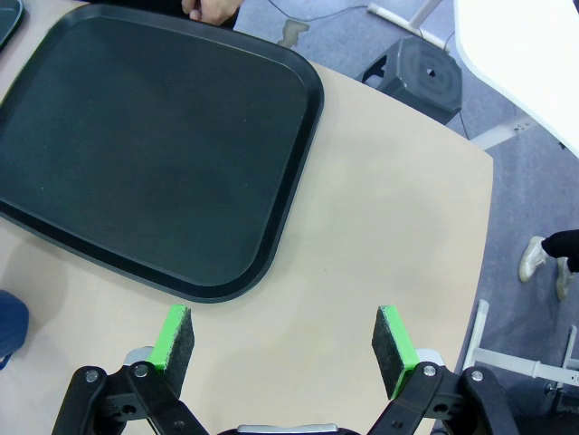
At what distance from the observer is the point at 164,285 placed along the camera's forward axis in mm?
263

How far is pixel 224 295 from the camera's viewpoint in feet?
0.894

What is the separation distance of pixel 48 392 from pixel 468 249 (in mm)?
492

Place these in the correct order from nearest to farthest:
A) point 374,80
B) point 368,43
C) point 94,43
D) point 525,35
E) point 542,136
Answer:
point 94,43 → point 525,35 → point 374,80 → point 368,43 → point 542,136

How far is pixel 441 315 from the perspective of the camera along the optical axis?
13.07 inches

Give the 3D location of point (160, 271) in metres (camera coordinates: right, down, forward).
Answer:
(-0.115, 0.040, 0.273)

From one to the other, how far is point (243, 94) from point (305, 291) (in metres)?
0.202

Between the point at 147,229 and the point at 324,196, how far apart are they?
0.559 ft

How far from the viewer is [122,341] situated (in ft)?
0.854

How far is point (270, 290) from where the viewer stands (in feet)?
0.973

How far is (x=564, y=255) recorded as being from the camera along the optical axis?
3.875ft

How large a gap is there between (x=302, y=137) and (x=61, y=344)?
31.4cm

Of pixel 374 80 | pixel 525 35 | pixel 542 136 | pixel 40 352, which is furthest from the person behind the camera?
pixel 542 136

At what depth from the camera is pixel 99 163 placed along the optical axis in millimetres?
271

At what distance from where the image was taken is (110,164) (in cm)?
27.4

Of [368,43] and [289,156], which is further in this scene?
[368,43]

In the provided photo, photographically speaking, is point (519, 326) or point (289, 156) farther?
point (519, 326)

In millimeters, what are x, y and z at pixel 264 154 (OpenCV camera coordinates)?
(-24, -68, 305)

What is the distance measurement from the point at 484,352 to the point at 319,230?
48.11 inches

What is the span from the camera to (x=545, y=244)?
1288mm

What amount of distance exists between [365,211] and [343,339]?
5.08 inches

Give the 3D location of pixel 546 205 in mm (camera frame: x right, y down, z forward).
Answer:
(1471, -122, 1459)
